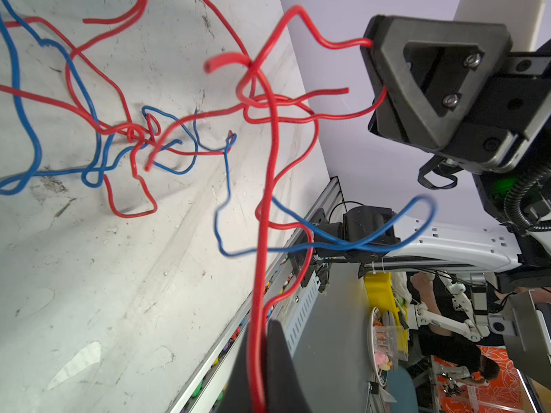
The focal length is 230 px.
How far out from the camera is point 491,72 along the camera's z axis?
0.142 metres

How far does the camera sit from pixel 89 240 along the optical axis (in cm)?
15.9

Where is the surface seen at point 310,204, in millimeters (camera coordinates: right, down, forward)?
(74, -5, 519)

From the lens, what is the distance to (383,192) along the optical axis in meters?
0.709

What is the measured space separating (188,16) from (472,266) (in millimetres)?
544

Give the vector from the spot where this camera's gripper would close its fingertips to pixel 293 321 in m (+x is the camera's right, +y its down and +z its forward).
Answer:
(0.034, 0.124, 0.285)

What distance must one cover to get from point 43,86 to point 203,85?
165 millimetres

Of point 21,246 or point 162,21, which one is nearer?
point 21,246

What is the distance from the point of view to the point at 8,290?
0.402 ft

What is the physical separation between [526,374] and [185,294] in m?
0.942

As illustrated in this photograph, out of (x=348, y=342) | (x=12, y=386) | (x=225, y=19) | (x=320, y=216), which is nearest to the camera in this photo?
(x=12, y=386)

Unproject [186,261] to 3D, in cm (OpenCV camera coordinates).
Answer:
(-8.8, 5.0, 22.5)

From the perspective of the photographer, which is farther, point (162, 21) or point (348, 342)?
point (348, 342)

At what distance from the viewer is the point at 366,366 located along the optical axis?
2.206 ft

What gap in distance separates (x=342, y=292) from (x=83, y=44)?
0.620 m

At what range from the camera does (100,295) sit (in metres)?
0.159

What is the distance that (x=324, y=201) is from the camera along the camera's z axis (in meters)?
0.603

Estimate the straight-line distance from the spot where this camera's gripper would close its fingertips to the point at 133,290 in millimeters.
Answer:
137

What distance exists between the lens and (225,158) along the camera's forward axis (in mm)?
295

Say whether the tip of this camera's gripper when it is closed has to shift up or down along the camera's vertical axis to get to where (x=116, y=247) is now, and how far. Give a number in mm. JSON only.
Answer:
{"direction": "up", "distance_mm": 20}

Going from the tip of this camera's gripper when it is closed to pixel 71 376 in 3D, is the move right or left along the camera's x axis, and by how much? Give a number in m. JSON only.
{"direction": "left", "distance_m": 0.122}

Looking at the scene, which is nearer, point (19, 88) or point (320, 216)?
point (19, 88)

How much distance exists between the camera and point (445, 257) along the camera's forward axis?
1.245ft

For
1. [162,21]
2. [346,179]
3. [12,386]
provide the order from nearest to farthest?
[12,386], [162,21], [346,179]

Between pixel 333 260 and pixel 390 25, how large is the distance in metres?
0.379

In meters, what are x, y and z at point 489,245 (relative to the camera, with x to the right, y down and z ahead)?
(0.323, 0.055, 0.370)

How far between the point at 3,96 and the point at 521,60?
0.308 meters
